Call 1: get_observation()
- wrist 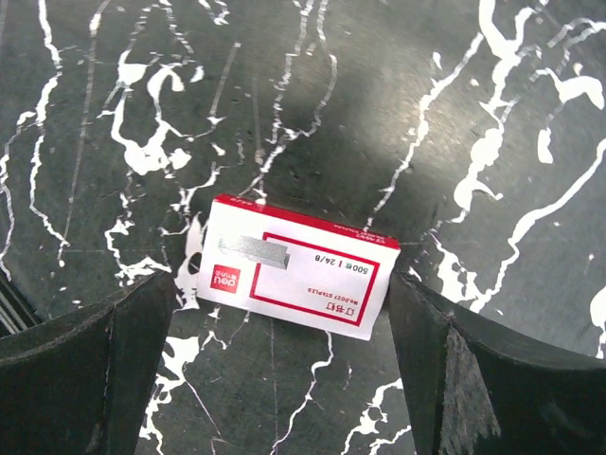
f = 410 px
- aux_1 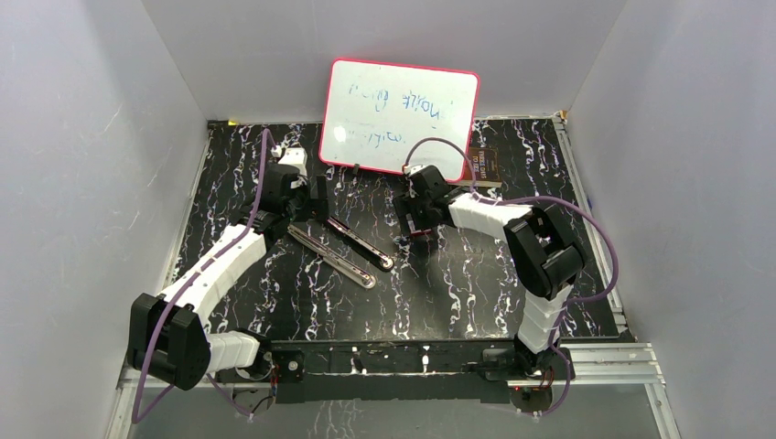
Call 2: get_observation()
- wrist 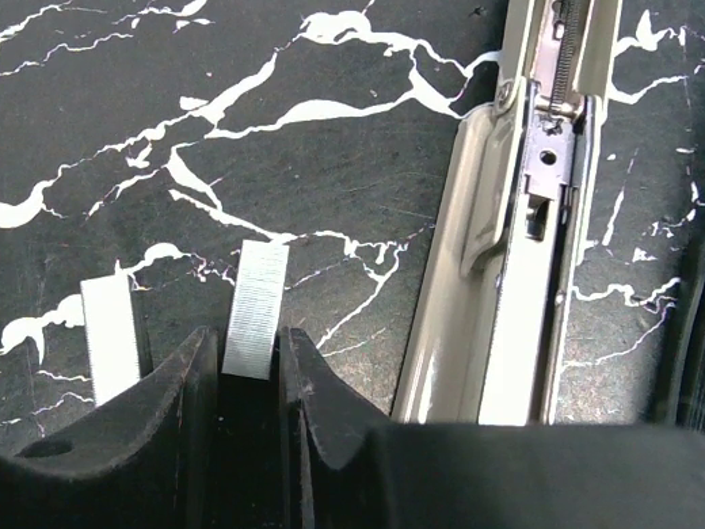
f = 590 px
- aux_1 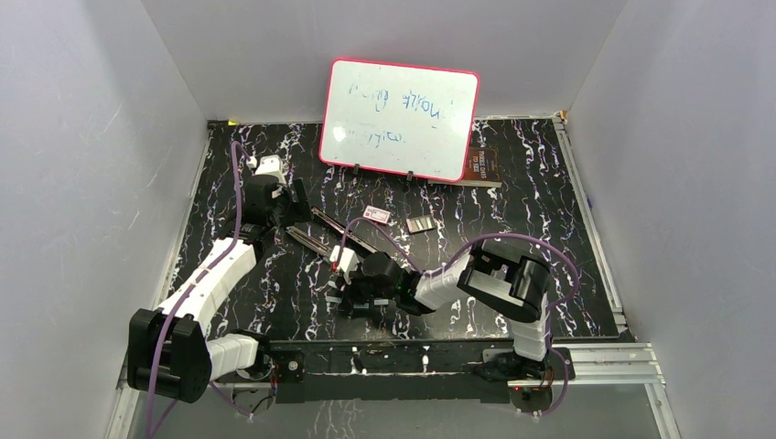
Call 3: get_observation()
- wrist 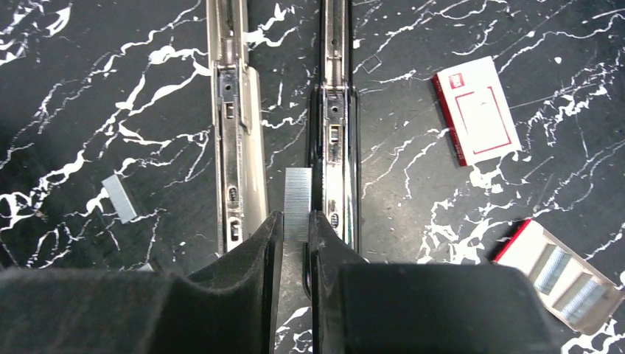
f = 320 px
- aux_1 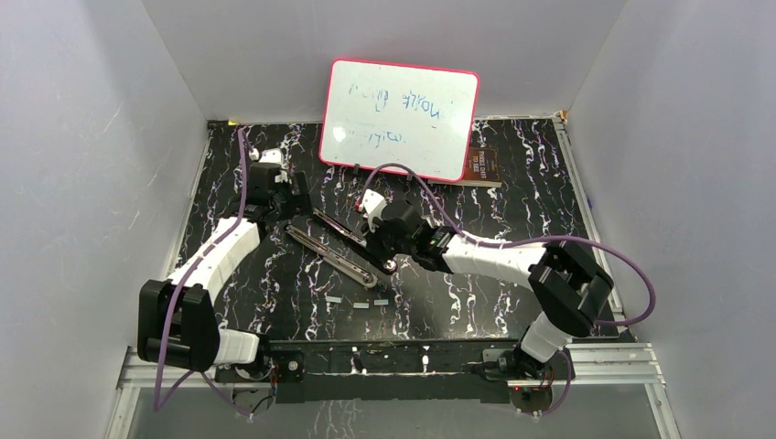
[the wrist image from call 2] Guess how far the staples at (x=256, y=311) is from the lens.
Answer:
15.1 cm.
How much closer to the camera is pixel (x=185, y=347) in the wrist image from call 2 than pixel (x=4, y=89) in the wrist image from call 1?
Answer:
2.5 cm.
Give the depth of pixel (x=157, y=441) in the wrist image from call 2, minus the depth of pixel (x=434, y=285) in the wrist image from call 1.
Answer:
-8.0 cm.
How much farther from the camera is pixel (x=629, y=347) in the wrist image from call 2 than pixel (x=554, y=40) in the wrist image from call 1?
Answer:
3.5 cm.
